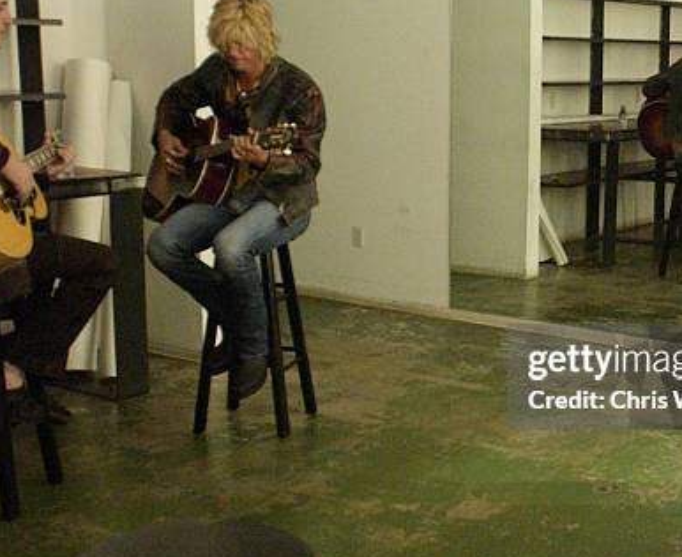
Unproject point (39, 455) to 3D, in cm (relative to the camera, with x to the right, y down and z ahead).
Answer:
(-103, 60, 439)

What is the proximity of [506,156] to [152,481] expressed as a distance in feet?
9.38

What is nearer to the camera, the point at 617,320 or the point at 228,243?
the point at 228,243

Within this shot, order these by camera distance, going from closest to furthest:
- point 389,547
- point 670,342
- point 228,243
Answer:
point 389,547
point 228,243
point 670,342

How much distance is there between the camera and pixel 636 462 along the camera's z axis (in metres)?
4.23

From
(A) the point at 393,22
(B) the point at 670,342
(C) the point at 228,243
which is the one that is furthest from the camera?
(A) the point at 393,22

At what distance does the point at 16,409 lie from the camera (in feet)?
13.0

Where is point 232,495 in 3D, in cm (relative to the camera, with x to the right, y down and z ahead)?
(-34, 68, 396)

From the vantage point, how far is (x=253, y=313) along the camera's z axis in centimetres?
440

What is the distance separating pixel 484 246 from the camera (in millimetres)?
6394

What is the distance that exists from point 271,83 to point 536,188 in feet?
7.47

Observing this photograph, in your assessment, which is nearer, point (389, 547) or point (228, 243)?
point (389, 547)

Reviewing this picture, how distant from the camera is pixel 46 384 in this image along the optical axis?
5016 mm

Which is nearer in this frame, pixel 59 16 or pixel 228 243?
pixel 228 243

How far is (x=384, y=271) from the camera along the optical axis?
22.0 ft

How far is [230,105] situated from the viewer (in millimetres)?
4402

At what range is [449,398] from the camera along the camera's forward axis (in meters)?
4.99

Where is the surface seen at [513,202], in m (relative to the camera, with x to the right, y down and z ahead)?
(0.87, -0.38, 6.28)

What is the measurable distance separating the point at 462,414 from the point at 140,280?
1.36m

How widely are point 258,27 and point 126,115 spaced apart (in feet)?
4.40

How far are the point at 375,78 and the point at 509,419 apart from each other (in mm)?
2465

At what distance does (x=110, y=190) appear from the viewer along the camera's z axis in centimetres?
462

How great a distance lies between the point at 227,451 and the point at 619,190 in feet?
8.53
